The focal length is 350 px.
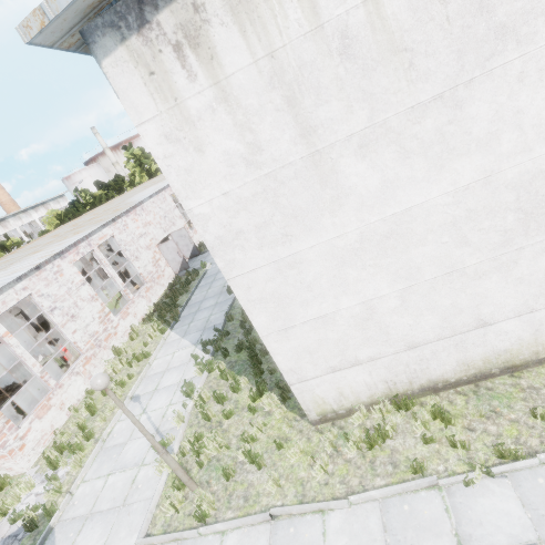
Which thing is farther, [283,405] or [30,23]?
[283,405]

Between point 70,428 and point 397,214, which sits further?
point 70,428

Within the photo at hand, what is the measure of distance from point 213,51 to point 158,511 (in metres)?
8.78

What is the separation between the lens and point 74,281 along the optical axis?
15.9 metres

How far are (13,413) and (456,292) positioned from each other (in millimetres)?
14882

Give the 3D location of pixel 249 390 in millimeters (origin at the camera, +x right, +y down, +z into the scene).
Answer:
(-557, 3034, 9105)

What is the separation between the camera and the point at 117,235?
64.8 feet

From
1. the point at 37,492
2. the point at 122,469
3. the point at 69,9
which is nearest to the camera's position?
the point at 69,9

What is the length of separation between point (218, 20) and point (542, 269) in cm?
613

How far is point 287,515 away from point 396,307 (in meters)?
4.21

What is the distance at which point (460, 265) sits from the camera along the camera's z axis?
574 centimetres

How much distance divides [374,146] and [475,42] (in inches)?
66.8

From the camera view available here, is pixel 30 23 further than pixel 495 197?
No

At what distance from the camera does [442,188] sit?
524 centimetres

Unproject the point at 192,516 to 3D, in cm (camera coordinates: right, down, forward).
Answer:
(-161, 496, 724)

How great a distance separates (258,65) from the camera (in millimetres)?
4798

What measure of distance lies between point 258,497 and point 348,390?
2.70 meters

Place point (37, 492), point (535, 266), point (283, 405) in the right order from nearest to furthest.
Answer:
point (535, 266) < point (283, 405) < point (37, 492)

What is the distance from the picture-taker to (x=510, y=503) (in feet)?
16.0

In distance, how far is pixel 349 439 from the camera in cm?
670

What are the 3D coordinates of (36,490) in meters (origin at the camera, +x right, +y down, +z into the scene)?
(-6.53, 6.05, 10.13)

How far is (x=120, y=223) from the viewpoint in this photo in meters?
20.3

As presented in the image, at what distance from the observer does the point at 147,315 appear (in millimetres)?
18271
